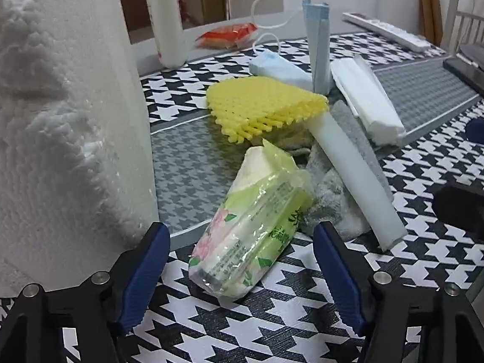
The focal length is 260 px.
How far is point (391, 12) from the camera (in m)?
1.474
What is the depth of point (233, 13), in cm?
183.5
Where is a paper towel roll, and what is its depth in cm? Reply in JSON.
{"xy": [28, 175], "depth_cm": 5.9}
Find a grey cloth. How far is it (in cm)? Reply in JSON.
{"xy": [335, 205], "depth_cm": 13.0}
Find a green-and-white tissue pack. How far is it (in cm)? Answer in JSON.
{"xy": [251, 228], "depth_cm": 11.4}
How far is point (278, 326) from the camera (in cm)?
10.6
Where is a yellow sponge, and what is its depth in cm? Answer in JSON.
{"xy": [249, 106], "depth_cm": 17.7}
